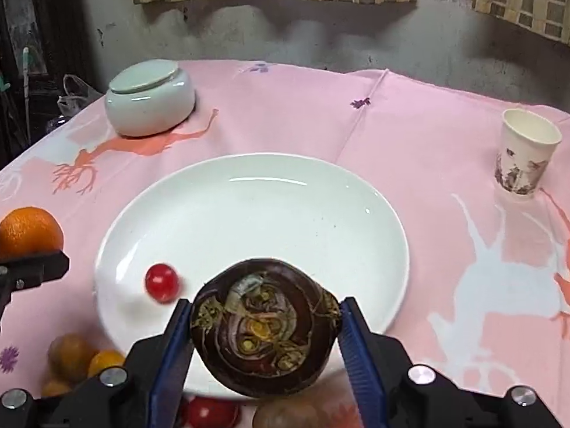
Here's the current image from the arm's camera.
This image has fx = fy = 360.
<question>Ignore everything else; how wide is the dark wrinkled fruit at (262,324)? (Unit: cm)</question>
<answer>Around 4.4 cm, I'd say.</answer>
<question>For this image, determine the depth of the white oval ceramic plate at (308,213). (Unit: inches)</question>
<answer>It's roughly 13.3 in from the lens.</answer>
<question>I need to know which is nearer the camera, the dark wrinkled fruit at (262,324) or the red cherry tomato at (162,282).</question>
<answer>The dark wrinkled fruit, by the look of it.</answer>
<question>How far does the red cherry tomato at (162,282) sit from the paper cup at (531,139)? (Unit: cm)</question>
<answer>Around 35.7 cm, point to point.</answer>
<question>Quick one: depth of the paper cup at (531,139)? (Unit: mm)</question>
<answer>273 mm, roughly.</answer>
